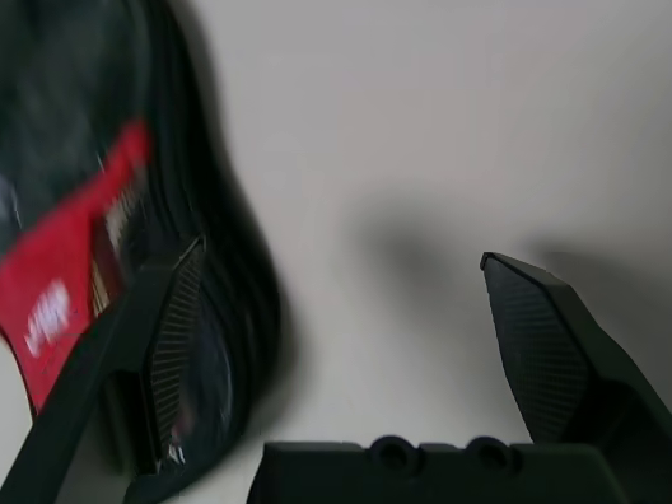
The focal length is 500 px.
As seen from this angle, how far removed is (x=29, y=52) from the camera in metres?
0.257

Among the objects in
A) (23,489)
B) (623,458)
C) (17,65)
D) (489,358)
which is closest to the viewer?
(23,489)

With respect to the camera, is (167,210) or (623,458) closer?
(623,458)

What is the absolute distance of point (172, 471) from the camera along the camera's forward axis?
0.226 m

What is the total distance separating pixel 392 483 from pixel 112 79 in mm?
230

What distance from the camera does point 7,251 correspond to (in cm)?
25.5

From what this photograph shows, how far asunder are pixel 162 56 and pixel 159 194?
2.52 inches

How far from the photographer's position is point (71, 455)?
6.6 centimetres

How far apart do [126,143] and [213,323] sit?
0.091m

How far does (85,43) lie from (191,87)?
60 millimetres

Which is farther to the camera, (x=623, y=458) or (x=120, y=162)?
(x=120, y=162)

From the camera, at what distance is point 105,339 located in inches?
3.34

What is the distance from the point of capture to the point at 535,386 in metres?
0.107

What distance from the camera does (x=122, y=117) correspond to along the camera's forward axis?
0.226m

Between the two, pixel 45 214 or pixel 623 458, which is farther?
pixel 45 214

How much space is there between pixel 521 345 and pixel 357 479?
0.065 meters

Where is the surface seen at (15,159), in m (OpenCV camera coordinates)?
(-0.166, -0.048, 0.255)

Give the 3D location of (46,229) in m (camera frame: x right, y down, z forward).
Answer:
(-0.140, -0.011, 0.240)

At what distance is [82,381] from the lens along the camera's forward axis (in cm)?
7.7

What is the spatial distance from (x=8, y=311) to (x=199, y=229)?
12.2cm

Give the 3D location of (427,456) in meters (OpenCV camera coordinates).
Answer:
(0.012, 0.027, 0.066)

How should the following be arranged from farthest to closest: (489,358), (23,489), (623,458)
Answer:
1. (489,358)
2. (623,458)
3. (23,489)

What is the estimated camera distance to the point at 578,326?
3.79 inches
